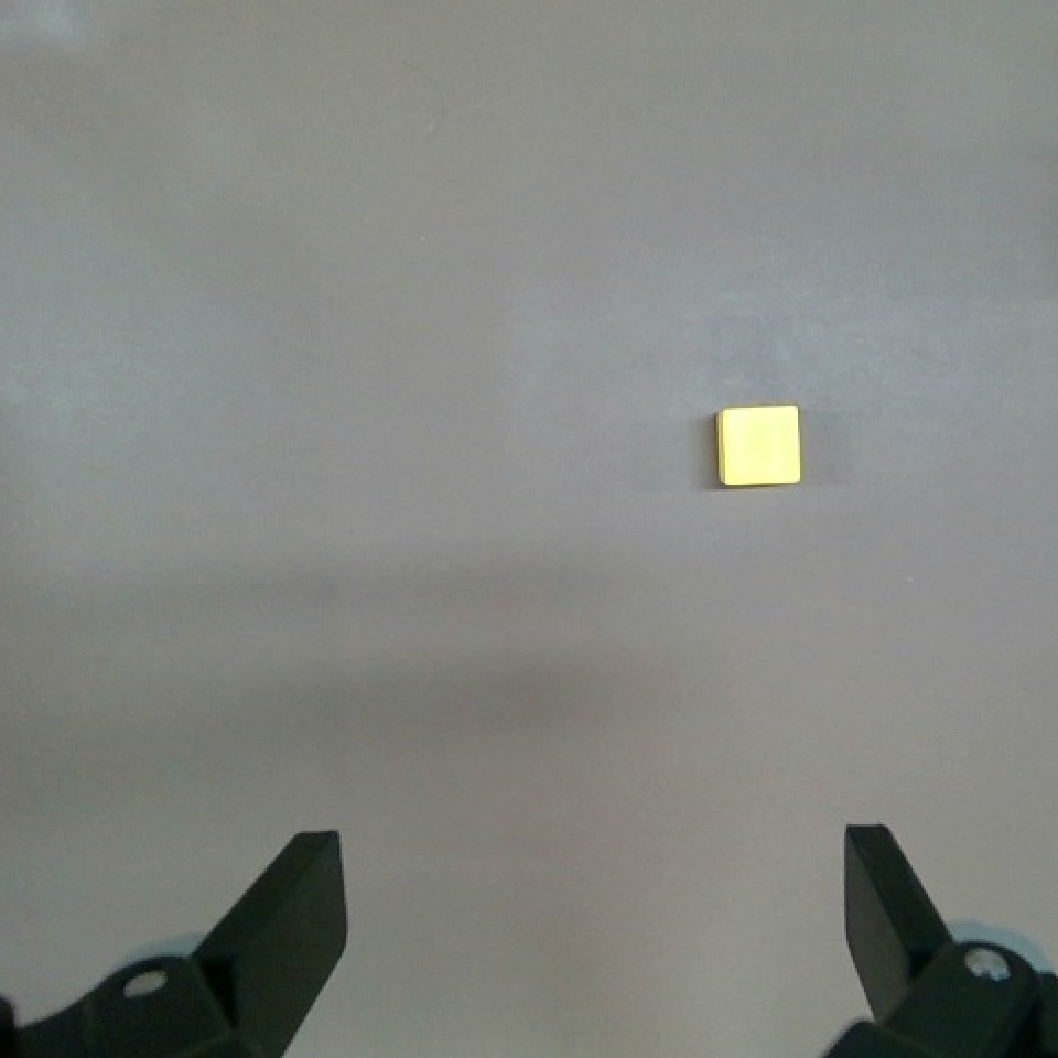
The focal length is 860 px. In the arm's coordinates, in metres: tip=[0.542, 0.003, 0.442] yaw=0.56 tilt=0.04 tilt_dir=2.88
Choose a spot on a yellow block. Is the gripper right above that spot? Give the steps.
Yellow block: at (761, 441)
Spot straight below the gripper: (646, 561)
Gap right in the picture: about 0.076 m
Gap up in the picture: about 0.082 m
Picture right, in the arm's axes = (cos(yaw), sin(yaw)) = (cos(0.56), sin(0.56)) = (0.847, 0.531)
Picture up, in the arm's axes = (-sin(yaw), cos(yaw)) = (-0.531, 0.847)
Move = gap right * picture right + gap up * picture up = 0.076 * (0.847, 0.531) + 0.082 * (-0.531, 0.847) = (0.021, 0.110) m
Target = tip + move = (0.542, 0.003) + (0.021, 0.110) = (0.563, 0.113) m
Length of the move = sqrt(0.021^2 + 0.110^2) = 0.112 m
Lined up (within 0.02 m)? 0.112 >= 0.02, so no
